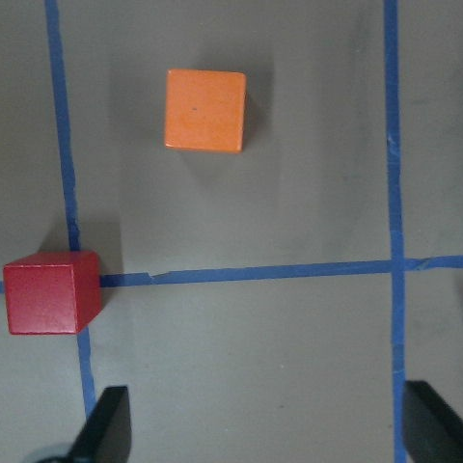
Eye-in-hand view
Along the approach direction, how far must the gripper still advance to reach the red block at <52, 291>?

approx. 14.1 cm

Across and up/down, how far is the red block at <52, 291> from where the TCP is pointing?

13.1 cm left, 0.5 cm up

